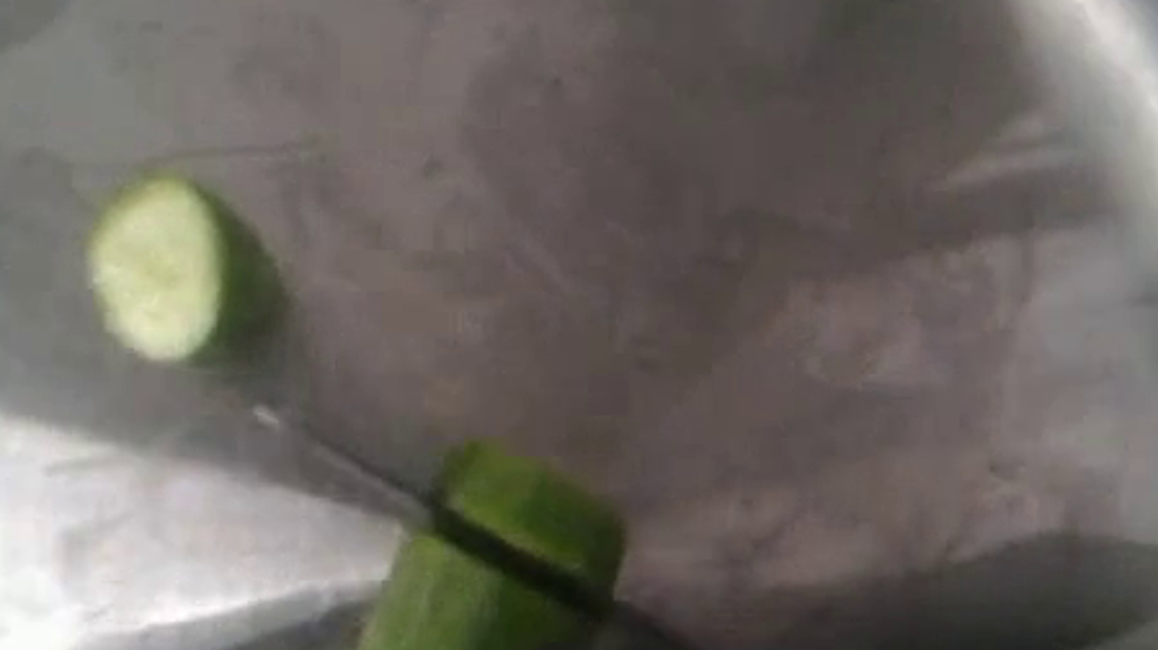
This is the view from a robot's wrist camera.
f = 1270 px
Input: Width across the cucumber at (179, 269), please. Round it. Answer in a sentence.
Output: The real width of the cucumber at (179, 269) is roughly 0.02 metres.
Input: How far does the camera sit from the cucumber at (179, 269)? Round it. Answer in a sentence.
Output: Measured from the camera, the cucumber at (179, 269) is 0.17 metres away.
